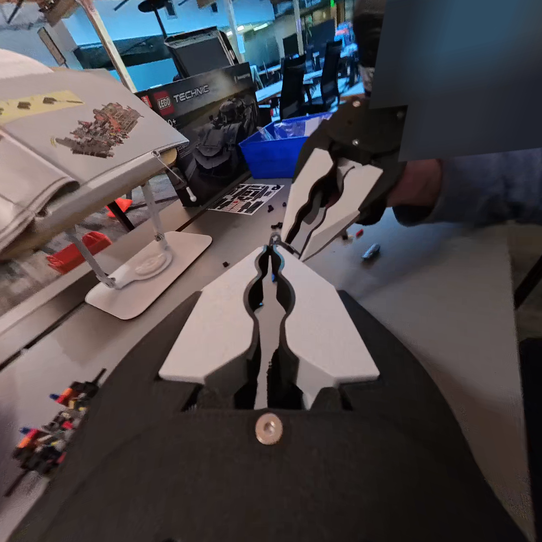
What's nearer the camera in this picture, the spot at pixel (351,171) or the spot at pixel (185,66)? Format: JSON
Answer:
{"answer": "spot at pixel (351,171)"}
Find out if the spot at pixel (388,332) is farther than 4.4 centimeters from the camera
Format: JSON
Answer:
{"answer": true}
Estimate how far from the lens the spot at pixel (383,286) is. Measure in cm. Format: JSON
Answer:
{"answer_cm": 29.6}
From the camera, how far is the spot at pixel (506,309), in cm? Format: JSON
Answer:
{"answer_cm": 23.7}
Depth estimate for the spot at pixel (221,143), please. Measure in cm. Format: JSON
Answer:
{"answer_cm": 64.4}
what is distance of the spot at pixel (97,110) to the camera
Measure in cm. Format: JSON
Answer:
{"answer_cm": 37.4}
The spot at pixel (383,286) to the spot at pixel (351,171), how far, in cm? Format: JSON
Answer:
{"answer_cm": 16.3}
